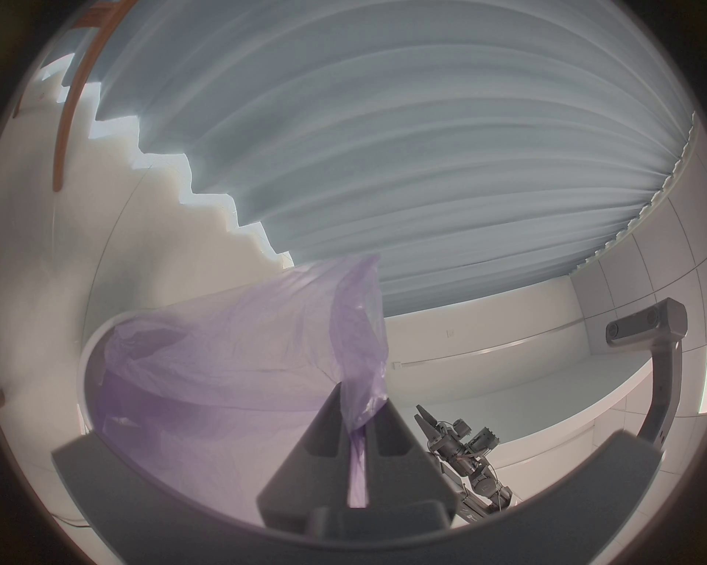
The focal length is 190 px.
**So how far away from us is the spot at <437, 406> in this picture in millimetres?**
1666 millimetres

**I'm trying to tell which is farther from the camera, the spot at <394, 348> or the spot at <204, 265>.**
The spot at <394, 348>

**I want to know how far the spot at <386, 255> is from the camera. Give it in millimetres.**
1010 millimetres

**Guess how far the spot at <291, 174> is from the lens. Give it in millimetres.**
538 millimetres

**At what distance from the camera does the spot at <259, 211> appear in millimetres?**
594 millimetres

